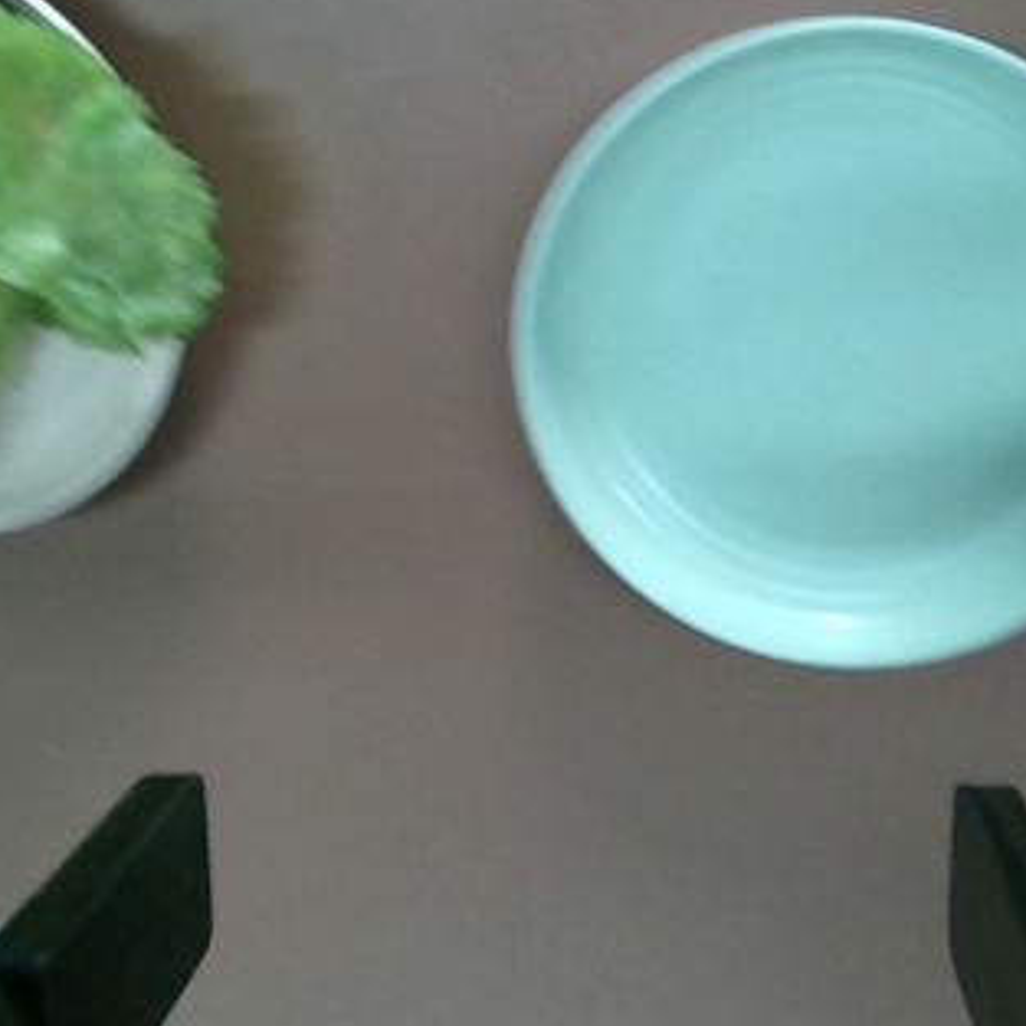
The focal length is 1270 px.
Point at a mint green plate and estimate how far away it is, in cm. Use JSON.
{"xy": [853, 342], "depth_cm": 39.4}
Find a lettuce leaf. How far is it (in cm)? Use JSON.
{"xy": [8, 195], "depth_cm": 37.4}
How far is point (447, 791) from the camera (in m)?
0.465
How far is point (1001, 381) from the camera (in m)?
0.390
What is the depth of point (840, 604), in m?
0.407
